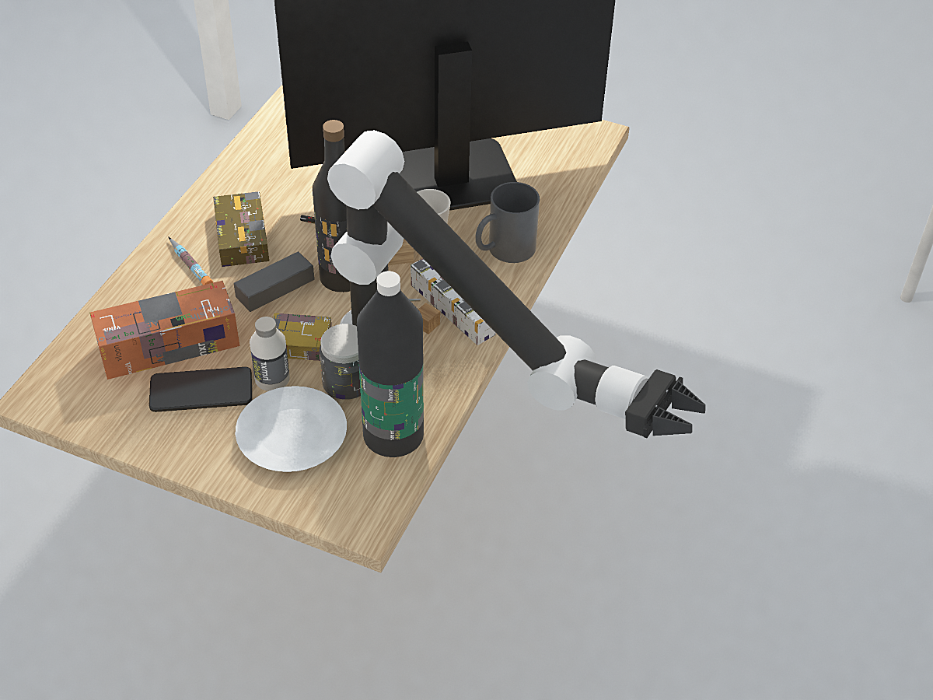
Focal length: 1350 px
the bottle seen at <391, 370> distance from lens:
6ft.
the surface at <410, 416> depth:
6ft.
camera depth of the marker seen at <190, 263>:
7ft.
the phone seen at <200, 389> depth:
7ft.
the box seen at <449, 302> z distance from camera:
7ft.
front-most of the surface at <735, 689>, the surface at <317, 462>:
The surface at <317, 462>.
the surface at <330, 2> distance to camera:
7ft.
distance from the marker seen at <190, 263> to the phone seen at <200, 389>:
1ft.
